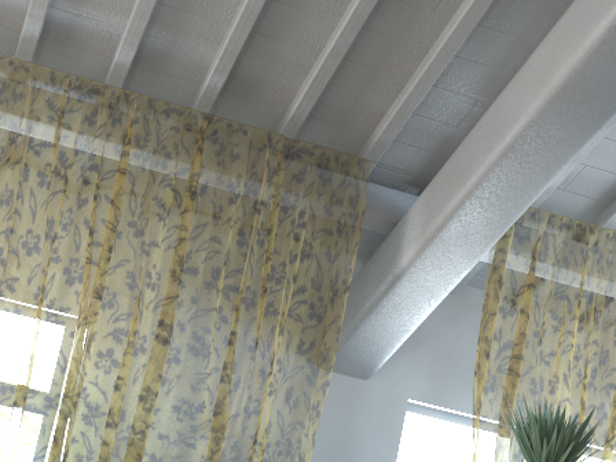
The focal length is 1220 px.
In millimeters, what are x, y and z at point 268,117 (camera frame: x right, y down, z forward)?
(-188, -537, 5788)

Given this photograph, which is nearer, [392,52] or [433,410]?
[392,52]

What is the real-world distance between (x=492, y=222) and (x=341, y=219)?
6.15 meters

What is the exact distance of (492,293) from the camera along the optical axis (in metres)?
17.0

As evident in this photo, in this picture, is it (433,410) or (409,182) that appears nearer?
(409,182)

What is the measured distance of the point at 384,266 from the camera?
19.5 ft

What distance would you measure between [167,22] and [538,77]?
5.26 ft

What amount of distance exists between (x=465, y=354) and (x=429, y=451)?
575 millimetres

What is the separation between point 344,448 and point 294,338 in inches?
193

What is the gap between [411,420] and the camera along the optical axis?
680cm

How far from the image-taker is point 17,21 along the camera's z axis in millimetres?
5333

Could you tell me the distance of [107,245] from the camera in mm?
15699

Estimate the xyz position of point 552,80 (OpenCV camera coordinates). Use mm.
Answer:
(922, -573, 4769)

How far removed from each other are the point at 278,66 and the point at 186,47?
0.42 meters

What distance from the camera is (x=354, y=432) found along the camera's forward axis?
21.4 ft

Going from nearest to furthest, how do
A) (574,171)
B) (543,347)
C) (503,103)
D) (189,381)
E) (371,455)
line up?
1. (503,103)
2. (574,171)
3. (371,455)
4. (189,381)
5. (543,347)

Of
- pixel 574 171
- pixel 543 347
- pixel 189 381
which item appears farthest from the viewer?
pixel 543 347

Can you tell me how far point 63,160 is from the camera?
11290 millimetres

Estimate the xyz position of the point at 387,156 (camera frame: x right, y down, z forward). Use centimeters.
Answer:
(38, -36, 599)

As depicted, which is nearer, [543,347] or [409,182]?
[409,182]

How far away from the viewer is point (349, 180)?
38.5 ft

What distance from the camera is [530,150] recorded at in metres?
5.04

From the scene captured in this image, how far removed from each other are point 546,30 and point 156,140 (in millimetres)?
6406
